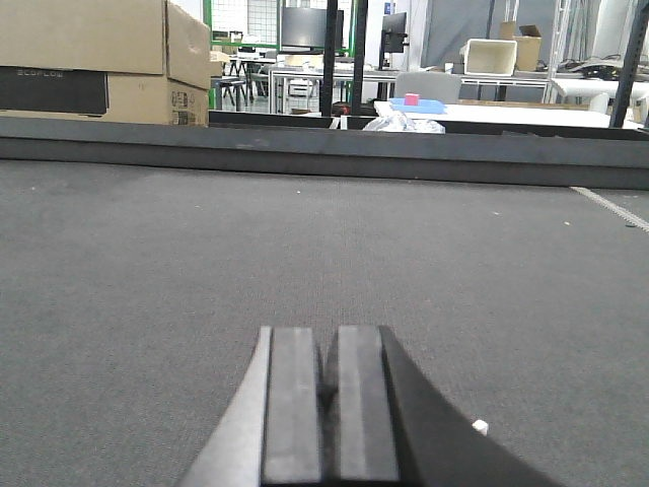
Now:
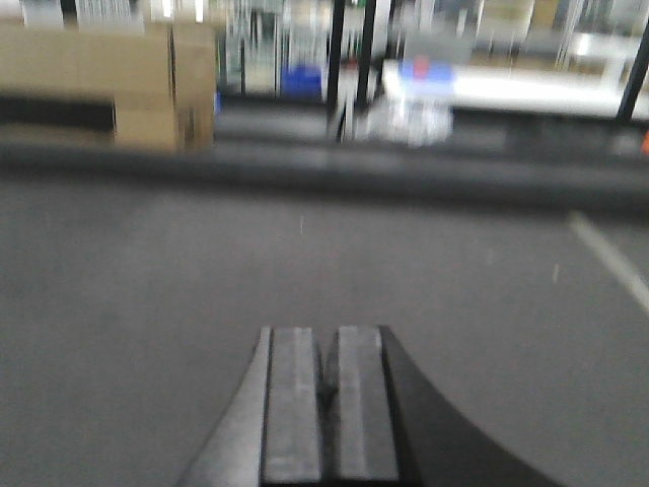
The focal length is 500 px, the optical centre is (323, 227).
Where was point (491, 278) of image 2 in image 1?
[499, 227]
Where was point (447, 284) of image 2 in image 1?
[453, 232]
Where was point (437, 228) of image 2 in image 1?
[439, 195]
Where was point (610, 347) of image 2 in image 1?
[634, 273]
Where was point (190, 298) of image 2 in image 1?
[179, 238]
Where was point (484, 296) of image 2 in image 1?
[493, 239]
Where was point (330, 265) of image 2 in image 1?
[328, 217]
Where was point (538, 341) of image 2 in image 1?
[556, 269]
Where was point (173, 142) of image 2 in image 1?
[166, 115]
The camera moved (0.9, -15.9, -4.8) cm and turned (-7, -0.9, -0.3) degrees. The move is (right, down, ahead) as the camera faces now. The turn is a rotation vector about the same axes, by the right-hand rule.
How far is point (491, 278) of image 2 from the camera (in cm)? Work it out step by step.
In image 1: (499, 227)
Lens distortion: small
With the camera's turn undone = (499, 227) rotated by (7, 0.9, 0.3) degrees = (509, 166)
Parallax in y = 166 - 278 = -112 px
Pixels from centre = 166 - 227 = -61 px
Depth = (focal length * move down - pixels from centre * move ahead) / parallax = (500 * (-15.9) - (-61) * (-4.8)) / (-112) = (-7950 - 292.8) / (-112) = -8242.8 / (-112) = 73.6 cm
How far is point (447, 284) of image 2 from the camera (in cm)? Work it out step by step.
In image 1: (453, 232)
Lens distortion: small
With the camera's turn undone = (453, 232) rotated by (7, 0.9, 0.3) degrees = (462, 171)
Parallax in y = 171 - 284 = -113 px
Pixels from centre = 171 - 227 = -56 px
Depth = (focal length * move down - pixels from centre * move ahead) / parallax = (500 * (-15.9) - (-56) * (-4.8)) / (-113) = (-7950 - 268.8) / (-113) = -8218.8 / (-113) = 72.7 cm
